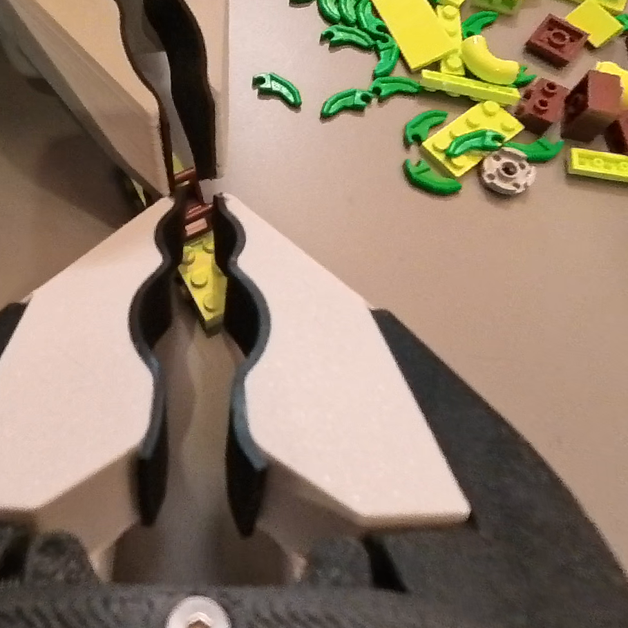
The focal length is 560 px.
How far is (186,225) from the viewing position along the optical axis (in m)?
0.157

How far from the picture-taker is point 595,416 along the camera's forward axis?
0.177 m

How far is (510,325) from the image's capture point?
18.1cm

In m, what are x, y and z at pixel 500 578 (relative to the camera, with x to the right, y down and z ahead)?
(0.018, 0.026, 0.067)

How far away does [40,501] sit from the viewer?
0.062 metres

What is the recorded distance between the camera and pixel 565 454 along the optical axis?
6.79 inches

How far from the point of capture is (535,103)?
7.65 inches

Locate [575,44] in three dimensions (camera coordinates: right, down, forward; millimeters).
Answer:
(90, -99, 214)

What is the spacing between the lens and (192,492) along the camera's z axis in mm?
150

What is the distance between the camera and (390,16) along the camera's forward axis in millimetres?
203

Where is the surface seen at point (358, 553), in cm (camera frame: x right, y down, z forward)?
(0.3, 2.5, 6.5)

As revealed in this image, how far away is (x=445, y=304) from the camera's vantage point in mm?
179
